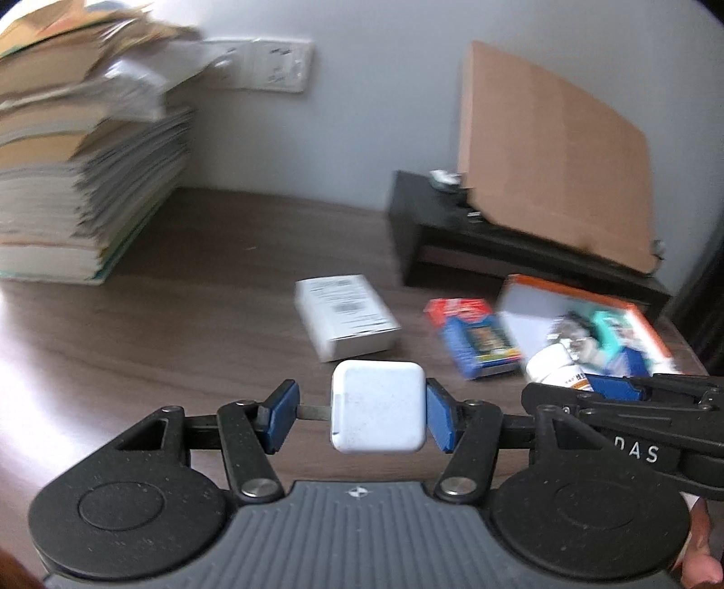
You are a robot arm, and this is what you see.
Q: Would a ruler show the white charger block as wider than 2 centimetres?
A: yes
Q: Which one is less deep in the scene, the white adapter box at column 348, row 321 or the white charger block?
A: the white charger block
